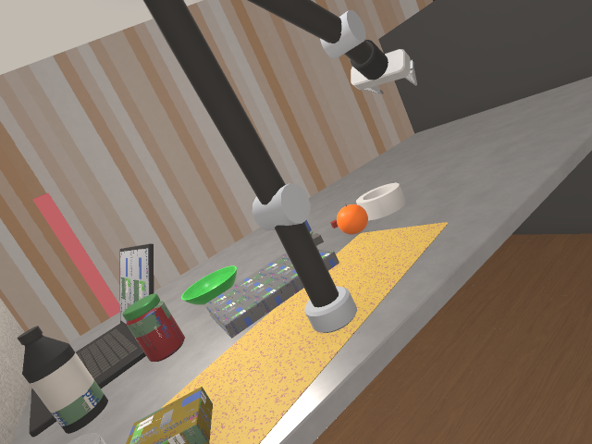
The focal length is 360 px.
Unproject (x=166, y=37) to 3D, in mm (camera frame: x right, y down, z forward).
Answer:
(-148, -210, 405)

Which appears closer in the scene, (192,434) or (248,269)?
(192,434)

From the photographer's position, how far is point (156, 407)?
0.514 m

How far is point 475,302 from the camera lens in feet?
4.706

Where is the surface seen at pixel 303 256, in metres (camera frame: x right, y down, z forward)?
(0.010, 0.046, 0.473)

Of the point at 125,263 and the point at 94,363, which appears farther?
the point at 125,263

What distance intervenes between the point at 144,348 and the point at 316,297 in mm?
368

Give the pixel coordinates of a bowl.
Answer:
[209,284]

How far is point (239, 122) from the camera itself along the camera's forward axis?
42.8 cm

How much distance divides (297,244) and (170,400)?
29.4 centimetres

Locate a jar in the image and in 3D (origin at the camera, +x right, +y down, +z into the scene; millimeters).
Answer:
(154, 327), at (-256, 191, 642)

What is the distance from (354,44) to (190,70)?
313 millimetres

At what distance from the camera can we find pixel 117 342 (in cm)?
83.5

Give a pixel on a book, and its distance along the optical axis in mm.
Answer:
(259, 293), 671 mm

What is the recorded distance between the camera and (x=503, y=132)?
1.085 m

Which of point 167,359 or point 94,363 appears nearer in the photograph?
point 167,359

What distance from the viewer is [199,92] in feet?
1.380

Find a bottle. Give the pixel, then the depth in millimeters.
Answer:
[61, 380], 545 millimeters

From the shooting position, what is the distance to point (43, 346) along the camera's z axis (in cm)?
54.9

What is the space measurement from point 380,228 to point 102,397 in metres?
0.614

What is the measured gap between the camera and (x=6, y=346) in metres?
0.858
